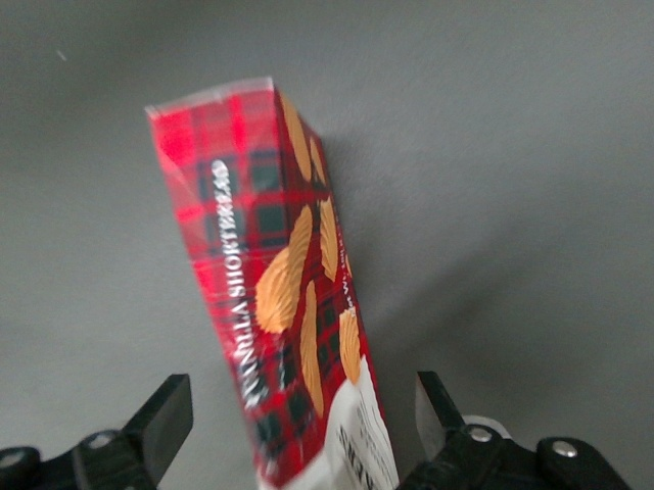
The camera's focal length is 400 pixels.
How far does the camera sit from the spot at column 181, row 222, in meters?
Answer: approximately 0.127 m
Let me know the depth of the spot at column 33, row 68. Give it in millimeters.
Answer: approximately 238 mm
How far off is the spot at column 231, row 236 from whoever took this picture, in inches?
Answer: approximately 4.8 in
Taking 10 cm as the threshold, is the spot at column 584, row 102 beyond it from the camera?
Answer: yes
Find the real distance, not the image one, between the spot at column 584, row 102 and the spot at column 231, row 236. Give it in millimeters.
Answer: approximately 203 mm
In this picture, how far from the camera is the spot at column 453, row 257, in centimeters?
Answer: approximately 22.4 cm
